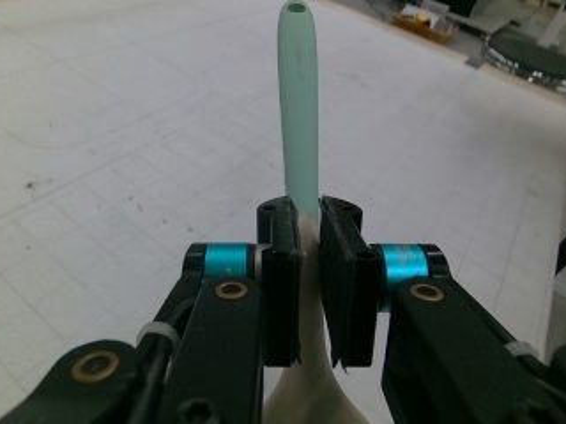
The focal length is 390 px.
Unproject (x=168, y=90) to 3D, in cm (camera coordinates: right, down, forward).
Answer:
(-9.0, -9.5, 29.8)

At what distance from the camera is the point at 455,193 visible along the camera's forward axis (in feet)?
0.918

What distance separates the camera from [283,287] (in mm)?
78

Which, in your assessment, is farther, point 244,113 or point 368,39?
point 368,39

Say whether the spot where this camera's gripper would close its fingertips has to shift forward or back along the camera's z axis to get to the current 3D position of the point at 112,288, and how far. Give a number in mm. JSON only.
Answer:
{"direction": "forward", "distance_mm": 55}

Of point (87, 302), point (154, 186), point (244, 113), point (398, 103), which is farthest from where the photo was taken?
point (398, 103)

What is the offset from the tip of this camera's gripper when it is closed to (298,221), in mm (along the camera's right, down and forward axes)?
(-2, -5, -12)

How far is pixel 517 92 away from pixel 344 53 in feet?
0.699

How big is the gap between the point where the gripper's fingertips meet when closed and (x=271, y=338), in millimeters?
40

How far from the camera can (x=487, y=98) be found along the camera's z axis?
1.401 feet

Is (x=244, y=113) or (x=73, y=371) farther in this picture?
(x=244, y=113)

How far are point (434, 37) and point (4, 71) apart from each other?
8.864 ft

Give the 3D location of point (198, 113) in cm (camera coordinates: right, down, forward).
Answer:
(-6.3, -7.3, 28.3)

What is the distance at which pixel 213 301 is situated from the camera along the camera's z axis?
0.067 meters

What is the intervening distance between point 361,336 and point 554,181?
325 millimetres

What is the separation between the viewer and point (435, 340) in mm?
60

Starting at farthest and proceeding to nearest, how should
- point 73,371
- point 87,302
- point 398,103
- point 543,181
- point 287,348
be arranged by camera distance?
point 398,103
point 543,181
point 87,302
point 287,348
point 73,371

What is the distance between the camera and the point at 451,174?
0.298 meters

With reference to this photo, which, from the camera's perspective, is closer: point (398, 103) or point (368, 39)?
point (398, 103)

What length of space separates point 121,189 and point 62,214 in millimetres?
33

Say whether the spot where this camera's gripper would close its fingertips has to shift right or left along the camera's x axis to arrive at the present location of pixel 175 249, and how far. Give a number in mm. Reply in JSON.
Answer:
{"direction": "left", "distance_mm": 59}

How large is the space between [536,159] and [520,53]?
1.080 meters

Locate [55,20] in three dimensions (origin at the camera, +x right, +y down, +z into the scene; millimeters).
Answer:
(-211, -178, 345)

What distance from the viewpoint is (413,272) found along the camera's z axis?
81 millimetres

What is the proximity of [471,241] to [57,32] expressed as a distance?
0.374m

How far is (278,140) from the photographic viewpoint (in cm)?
27.9

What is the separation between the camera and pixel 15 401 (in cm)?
13.0
